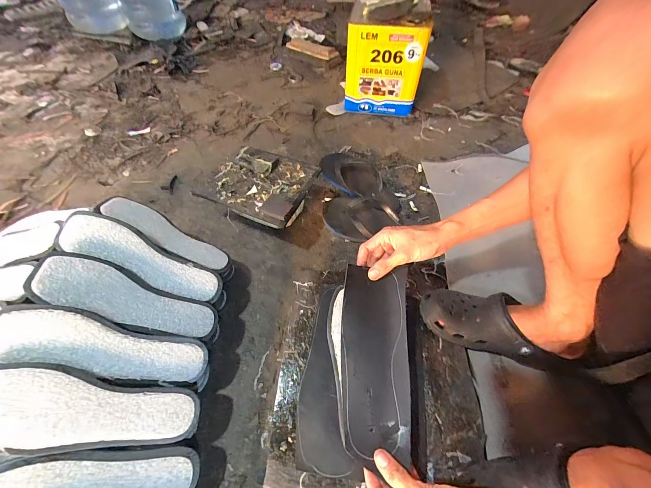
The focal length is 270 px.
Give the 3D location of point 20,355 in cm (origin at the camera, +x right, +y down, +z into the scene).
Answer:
(-37.5, 13.7, 33.7)

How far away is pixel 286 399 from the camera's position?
41.5 centimetres

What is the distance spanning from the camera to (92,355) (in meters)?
0.368

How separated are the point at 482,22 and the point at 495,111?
2.624ft

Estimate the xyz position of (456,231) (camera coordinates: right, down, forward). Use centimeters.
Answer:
(20.4, -1.9, 42.8)

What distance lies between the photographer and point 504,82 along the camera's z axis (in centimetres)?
107.0

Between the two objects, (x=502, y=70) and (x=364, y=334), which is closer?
(x=364, y=334)

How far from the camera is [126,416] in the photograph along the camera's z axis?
0.354m

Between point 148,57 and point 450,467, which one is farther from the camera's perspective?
point 148,57

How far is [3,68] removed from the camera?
1.082 m

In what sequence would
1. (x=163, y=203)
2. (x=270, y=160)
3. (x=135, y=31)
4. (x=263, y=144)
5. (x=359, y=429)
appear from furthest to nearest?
(x=135, y=31) → (x=263, y=144) → (x=163, y=203) → (x=270, y=160) → (x=359, y=429)

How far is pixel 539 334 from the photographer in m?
0.427

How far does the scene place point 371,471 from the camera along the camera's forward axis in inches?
13.48

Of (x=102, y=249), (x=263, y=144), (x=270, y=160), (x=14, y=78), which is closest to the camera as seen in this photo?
(x=102, y=249)

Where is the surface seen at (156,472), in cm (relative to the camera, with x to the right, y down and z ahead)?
(-21.8, 29.4, 35.4)

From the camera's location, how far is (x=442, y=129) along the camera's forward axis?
899 millimetres

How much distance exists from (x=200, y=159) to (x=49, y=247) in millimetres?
460

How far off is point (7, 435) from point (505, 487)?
0.586 metres

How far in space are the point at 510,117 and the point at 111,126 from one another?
4.325 feet

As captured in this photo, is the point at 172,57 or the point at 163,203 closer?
the point at 163,203

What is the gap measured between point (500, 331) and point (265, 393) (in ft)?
1.311

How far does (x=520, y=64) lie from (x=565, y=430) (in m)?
1.324

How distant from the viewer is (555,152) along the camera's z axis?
243 millimetres
